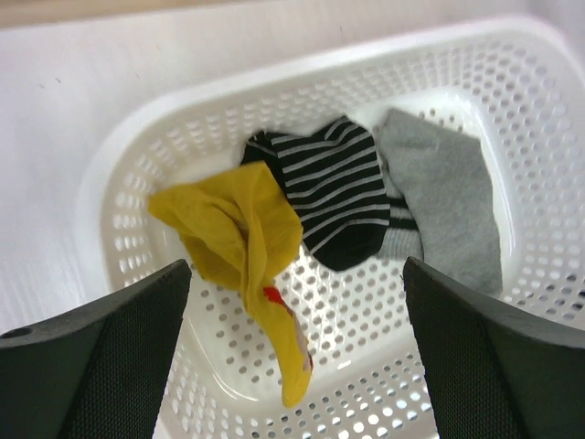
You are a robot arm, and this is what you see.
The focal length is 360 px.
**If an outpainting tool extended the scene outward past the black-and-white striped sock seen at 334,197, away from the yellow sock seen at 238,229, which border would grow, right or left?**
right

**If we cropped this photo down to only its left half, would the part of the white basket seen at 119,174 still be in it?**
yes

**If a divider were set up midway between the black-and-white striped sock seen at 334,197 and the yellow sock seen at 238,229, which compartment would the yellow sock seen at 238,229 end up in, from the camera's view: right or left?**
left

